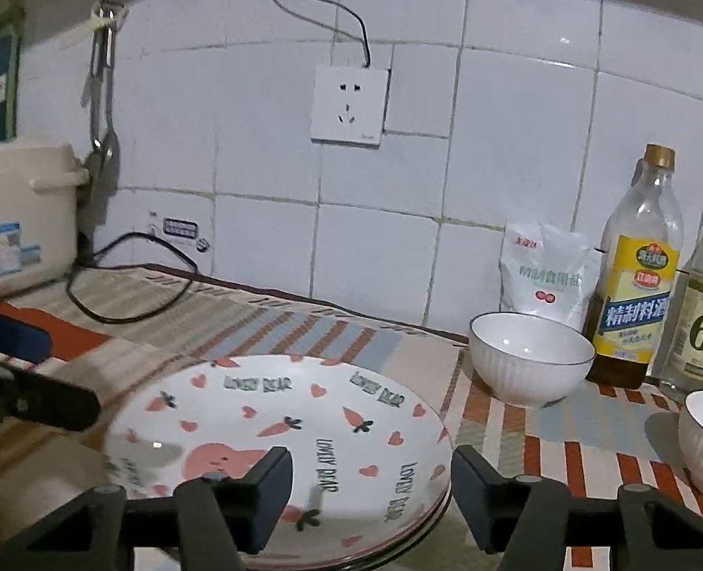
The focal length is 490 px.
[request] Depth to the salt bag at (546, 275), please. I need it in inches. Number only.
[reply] 20.4
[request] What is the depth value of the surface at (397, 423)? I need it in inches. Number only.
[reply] 12.5
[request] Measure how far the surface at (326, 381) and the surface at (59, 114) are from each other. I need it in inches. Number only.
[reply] 28.0
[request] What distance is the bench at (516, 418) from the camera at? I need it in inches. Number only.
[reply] 15.8
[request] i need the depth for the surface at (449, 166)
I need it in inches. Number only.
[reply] 21.7
